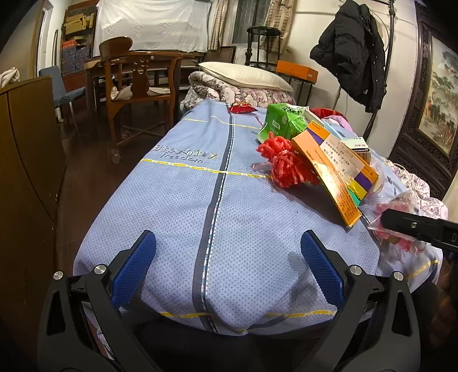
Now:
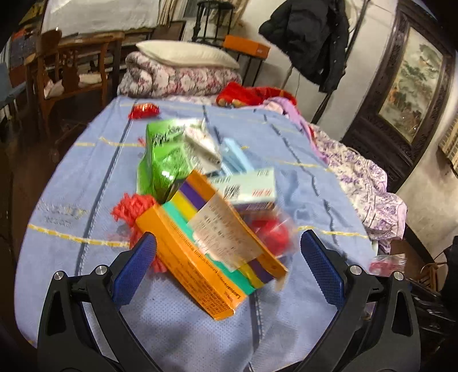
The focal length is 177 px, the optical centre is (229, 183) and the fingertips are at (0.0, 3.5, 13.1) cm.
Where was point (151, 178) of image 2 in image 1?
[285, 131]
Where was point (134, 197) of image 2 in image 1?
[276, 138]
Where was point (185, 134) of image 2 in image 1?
[304, 110]
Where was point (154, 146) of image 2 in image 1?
[285, 113]
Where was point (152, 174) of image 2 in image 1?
[287, 128]
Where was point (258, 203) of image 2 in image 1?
[359, 148]
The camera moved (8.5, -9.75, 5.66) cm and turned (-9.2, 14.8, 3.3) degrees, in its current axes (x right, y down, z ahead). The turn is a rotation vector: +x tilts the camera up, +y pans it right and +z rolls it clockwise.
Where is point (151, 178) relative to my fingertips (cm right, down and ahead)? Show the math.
In image 1: (285, 131)
Lens distortion: too large to triangulate
Estimated depth ~ 15.2 cm
Right of the camera ~ -7.2 cm
Down from the camera ~ -0.5 cm
Offset = (right, down, depth) - fingertips = (-7.2, -0.5, 15.2) - (0.0, 3.5, 13.1) = (-7.2, -4.0, 2.1) cm
Between the fingers? no
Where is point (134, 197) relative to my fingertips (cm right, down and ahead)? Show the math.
In image 1: (276, 138)
Lens distortion: too large to triangulate
Estimated depth ~ 13.8 cm
Right of the camera ~ -8.3 cm
Down from the camera ~ 1.2 cm
Offset = (right, down, depth) - fingertips = (-8.3, 1.2, 13.8) - (0.0, 3.5, 13.1) = (-8.3, -2.3, 0.7) cm
Between the fingers? no
